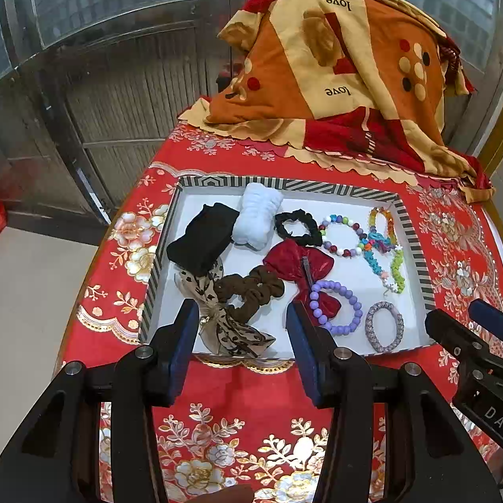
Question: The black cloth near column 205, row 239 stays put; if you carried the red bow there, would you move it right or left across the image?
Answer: Left

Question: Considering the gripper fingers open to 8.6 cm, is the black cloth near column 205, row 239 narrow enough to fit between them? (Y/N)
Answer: Y

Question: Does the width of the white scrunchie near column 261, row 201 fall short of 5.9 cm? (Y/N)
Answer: Y

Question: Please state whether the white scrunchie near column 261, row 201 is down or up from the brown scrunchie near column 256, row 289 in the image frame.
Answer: Up

